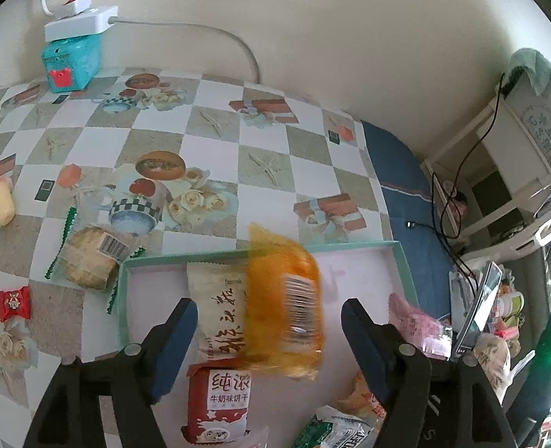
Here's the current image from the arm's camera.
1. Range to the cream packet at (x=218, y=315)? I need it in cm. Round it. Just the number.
16
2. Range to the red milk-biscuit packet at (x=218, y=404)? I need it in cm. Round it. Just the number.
12
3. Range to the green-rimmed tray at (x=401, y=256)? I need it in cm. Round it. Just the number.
26
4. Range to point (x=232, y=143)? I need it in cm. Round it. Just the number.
27
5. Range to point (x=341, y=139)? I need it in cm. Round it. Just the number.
36
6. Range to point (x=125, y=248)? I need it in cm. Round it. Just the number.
16
